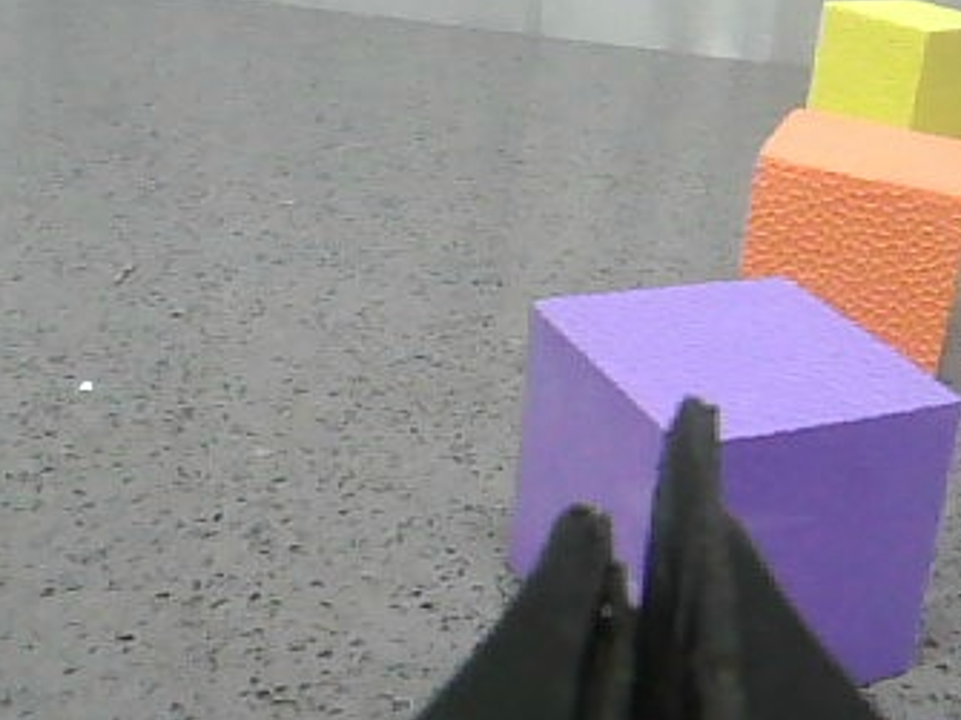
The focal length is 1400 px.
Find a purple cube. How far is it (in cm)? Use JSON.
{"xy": [841, 428], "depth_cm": 24.0}
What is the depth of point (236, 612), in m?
0.266
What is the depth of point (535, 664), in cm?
9.2
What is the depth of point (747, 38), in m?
0.782
